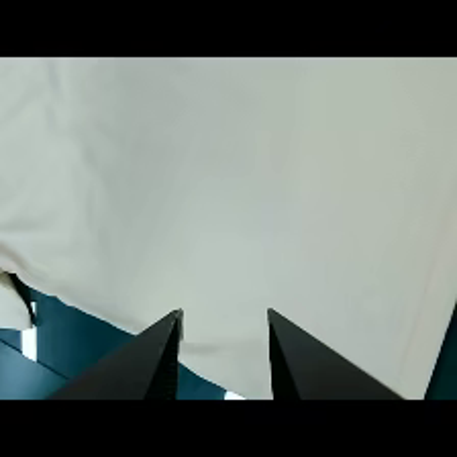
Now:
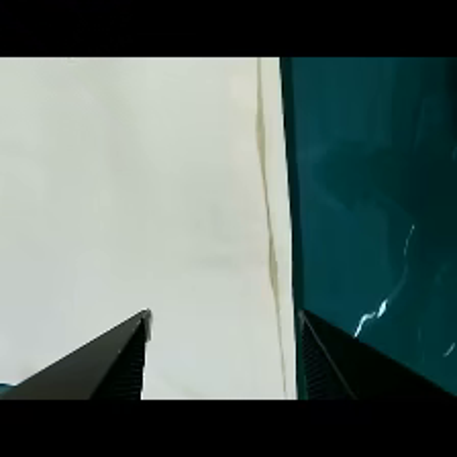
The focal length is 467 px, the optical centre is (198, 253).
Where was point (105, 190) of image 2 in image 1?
[279, 186]
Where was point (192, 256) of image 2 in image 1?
[341, 272]
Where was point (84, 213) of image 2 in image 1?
[249, 199]
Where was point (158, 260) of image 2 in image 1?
[305, 263]
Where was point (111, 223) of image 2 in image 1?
[272, 216]
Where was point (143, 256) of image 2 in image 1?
[292, 255]
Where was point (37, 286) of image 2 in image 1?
[173, 245]
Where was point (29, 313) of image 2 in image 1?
[155, 264]
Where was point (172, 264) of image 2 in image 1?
[317, 271]
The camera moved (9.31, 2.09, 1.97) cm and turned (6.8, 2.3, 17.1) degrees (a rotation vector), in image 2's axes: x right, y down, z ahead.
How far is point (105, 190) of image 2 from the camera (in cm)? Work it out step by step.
Same point in image 1: (279, 186)
Lens distortion: small
Without the rotation = (279, 186) rotated by (-6.8, -2.3, -17.1) degrees = (244, 224)
Parallax in x = 244 - 105 = 139 px
Pixels from centre = 244 - 198 = 46 px
Depth = (focal length * move right - pixels from centre * move ahead) / parallax = (467 * 9.31 - 46 * 1.97) / 139 = (4347.77 - 90.62) / 139 = 4257.15 / 139 = 30.6 cm
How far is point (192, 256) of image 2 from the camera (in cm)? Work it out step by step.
Same point in image 1: (341, 272)
Lens distortion: small
Without the rotation = (341, 272) rotated by (-6.8, -2.3, -17.1) degrees = (329, 286)
Parallax in x = 329 - 192 = 137 px
Pixels from centre = 329 - 198 = 131 px
Depth = (focal length * move right - pixels from centre * move ahead) / parallax = (467 * 9.31 - 131 * 1.97) / 137 = (4347.77 - 258.07) / 137 = 4089.7 / 137 = 29.9 cm
